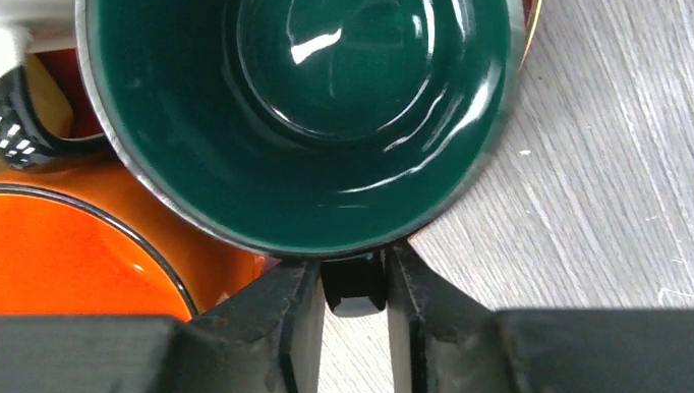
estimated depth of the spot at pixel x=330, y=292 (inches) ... 5
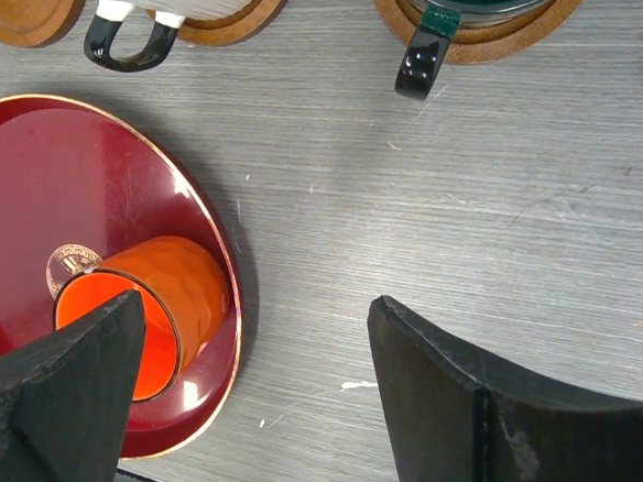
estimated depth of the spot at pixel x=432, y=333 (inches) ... 4
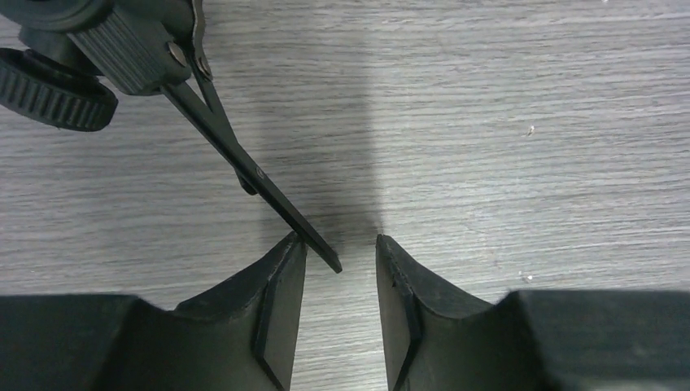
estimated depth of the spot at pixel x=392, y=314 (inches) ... 4
